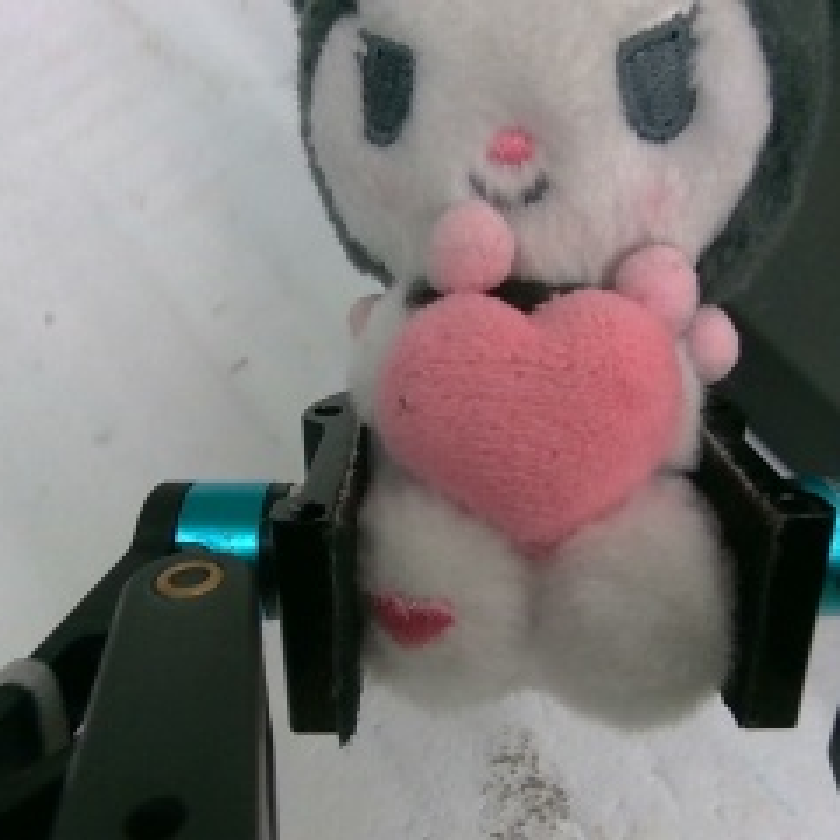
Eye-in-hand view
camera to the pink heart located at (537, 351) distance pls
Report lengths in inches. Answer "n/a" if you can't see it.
3 inches
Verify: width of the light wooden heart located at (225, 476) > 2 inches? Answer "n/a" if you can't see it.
n/a
